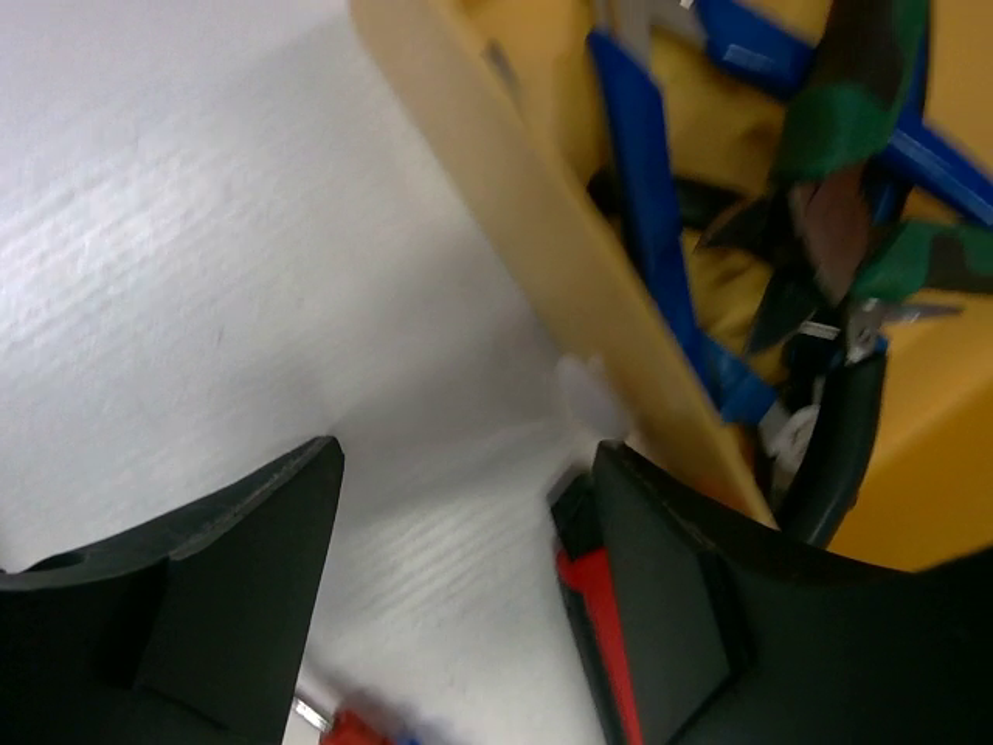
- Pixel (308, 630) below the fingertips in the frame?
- Yes.
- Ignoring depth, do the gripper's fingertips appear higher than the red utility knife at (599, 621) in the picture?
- Yes.
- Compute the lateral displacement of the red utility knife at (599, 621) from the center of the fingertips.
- 3.5 cm right.
